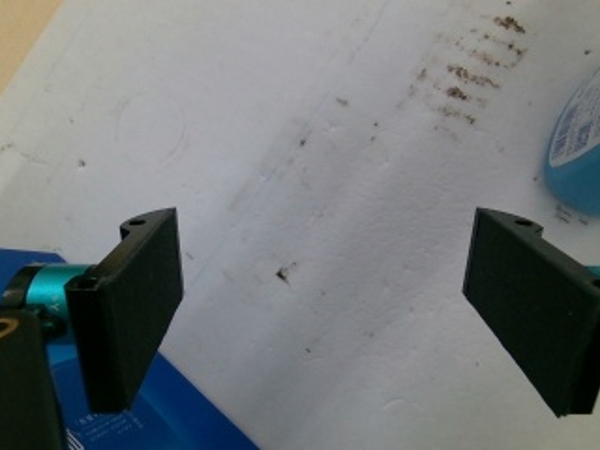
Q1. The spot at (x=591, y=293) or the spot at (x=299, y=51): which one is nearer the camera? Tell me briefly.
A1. The spot at (x=591, y=293), by the look of it.

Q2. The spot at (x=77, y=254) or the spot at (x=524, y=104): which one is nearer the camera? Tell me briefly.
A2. The spot at (x=524, y=104), by the look of it.

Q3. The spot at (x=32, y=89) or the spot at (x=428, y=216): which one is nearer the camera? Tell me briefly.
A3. The spot at (x=428, y=216), by the look of it.

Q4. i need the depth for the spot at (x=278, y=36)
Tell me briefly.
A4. Its depth is about 24.5 centimeters.

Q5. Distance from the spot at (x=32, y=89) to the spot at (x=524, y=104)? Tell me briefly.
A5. Straight line: 31.3 centimeters.

